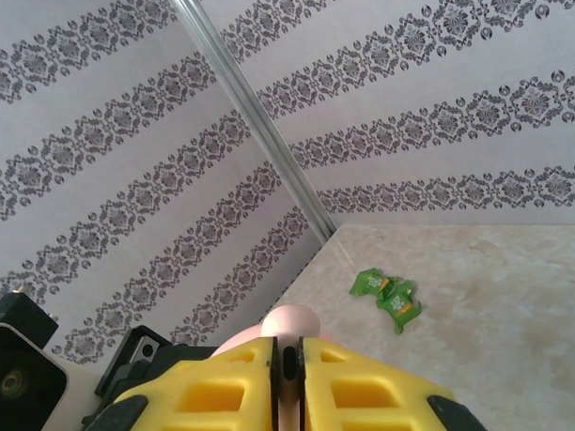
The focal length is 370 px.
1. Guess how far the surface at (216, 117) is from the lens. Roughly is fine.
Approximately 0.78 m.
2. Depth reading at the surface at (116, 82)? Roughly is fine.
Approximately 0.66 m.
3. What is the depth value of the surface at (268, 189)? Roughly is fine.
Approximately 0.86 m.
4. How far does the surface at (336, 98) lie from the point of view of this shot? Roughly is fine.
Approximately 0.68 m.
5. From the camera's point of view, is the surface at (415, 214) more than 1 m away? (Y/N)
N.
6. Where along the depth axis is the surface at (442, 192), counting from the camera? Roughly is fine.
Approximately 0.66 m.
